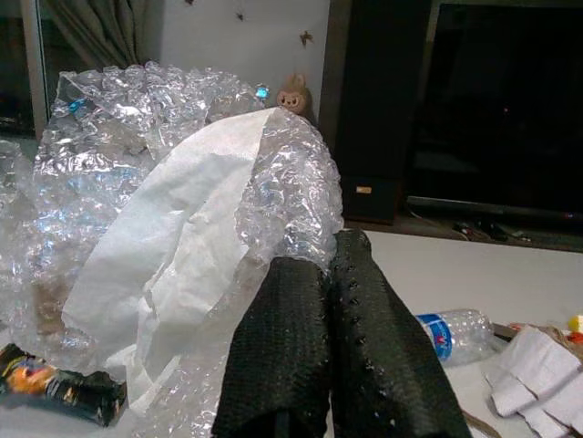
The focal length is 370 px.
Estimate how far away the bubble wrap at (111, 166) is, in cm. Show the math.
Real size ≈ 10.4 cm
Opposite edges: (8, 322), (176, 69)
Apparent size = √((176 − 8)² + (322 − 69)²) = 304 px
Depth = focal length × real size / apparent size = 370 × 10.4 / 304 = 12.7 cm
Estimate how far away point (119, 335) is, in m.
0.117
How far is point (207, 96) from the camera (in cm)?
13.2
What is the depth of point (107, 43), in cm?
142.7
